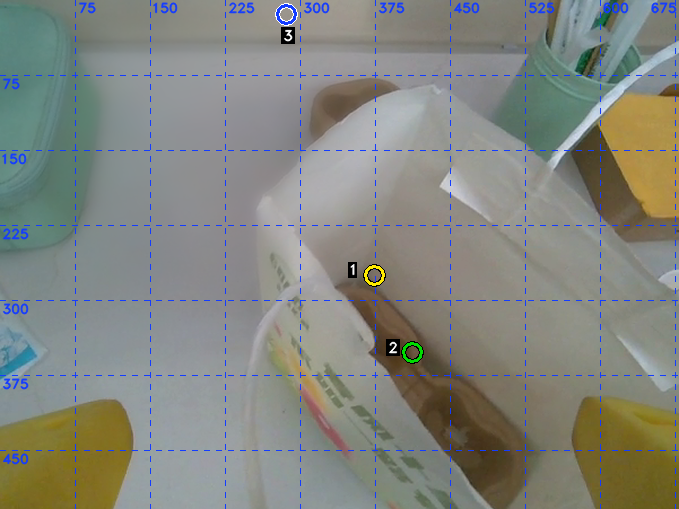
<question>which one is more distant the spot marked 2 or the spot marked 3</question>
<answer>It's the spot marked 3.</answer>
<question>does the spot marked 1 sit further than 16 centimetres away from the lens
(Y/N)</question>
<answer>Y</answer>
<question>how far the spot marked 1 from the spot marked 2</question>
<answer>Roughly 7.3 centimetres in a straight line.</answer>
